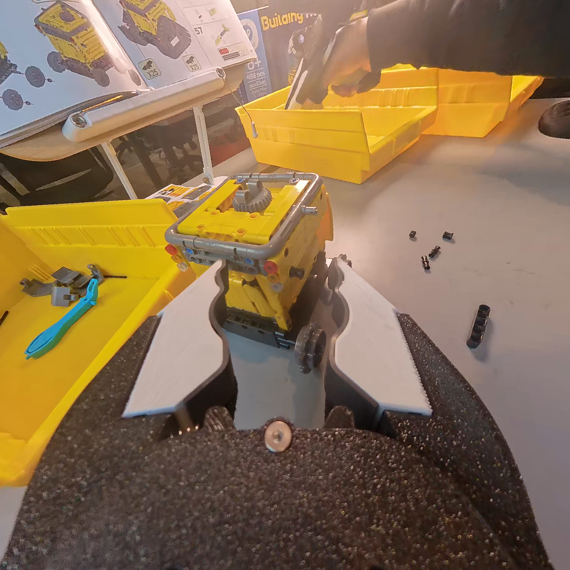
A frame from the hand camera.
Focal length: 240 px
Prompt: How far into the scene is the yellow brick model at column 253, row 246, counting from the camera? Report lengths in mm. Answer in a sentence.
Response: The distance from the camera to the yellow brick model at column 253, row 246 is 134 mm.

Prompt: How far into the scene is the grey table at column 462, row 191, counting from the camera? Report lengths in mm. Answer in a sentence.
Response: The distance from the camera to the grey table at column 462, row 191 is 314 mm.

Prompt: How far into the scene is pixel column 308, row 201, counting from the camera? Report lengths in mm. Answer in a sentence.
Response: The distance from the camera to pixel column 308, row 201 is 159 mm.

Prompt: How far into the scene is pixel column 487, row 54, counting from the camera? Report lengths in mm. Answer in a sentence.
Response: The distance from the camera to pixel column 487, row 54 is 296 mm.

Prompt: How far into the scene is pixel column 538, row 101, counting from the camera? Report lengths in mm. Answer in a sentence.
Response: The distance from the camera to pixel column 538, row 101 is 458 mm.

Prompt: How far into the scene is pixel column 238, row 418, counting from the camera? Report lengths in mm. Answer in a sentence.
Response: The distance from the camera to pixel column 238, row 418 is 179 mm.

